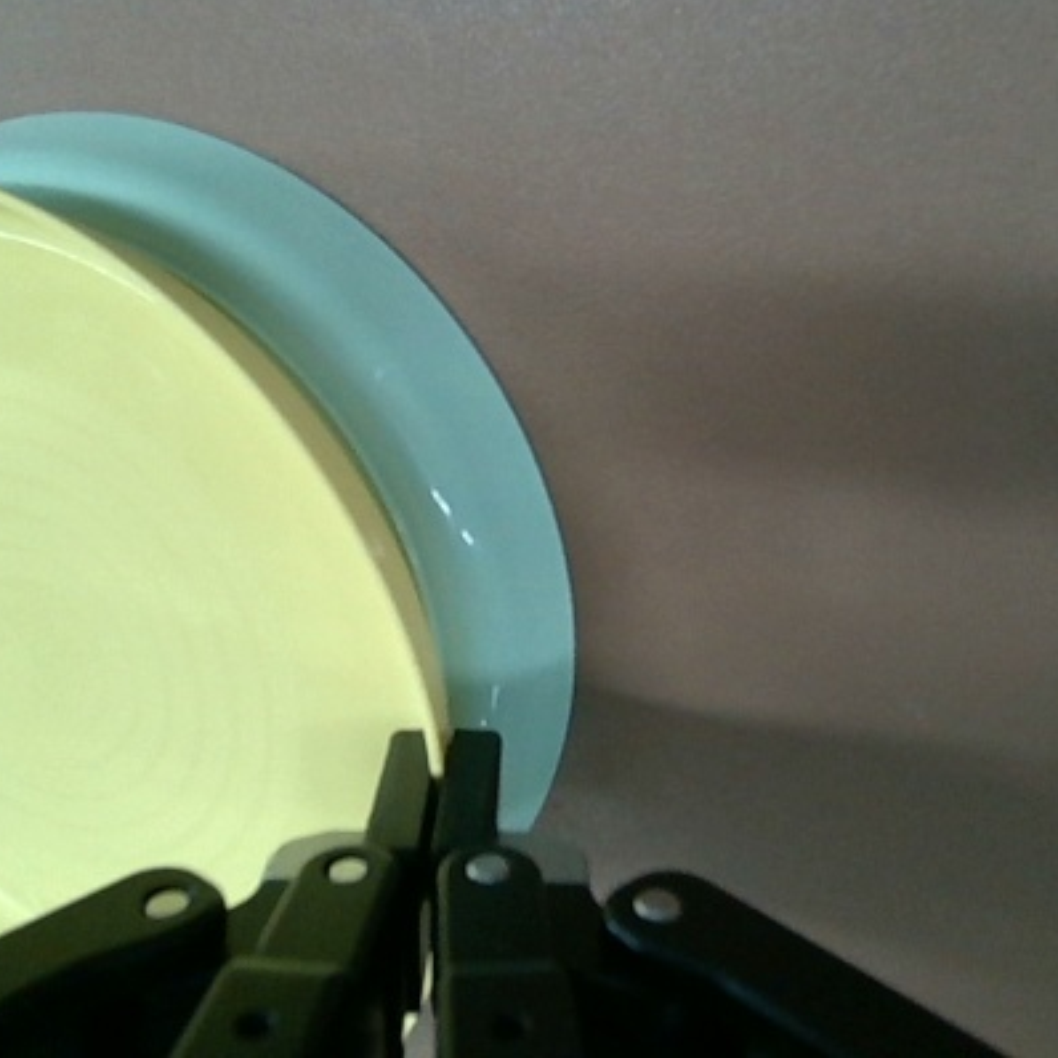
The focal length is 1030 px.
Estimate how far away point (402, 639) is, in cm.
14.9
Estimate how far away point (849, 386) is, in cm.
15.4
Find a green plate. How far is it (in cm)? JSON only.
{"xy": [437, 423], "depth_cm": 17.3}
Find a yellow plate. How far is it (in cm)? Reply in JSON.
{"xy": [11, 583], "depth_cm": 19.5}
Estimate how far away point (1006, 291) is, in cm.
14.3
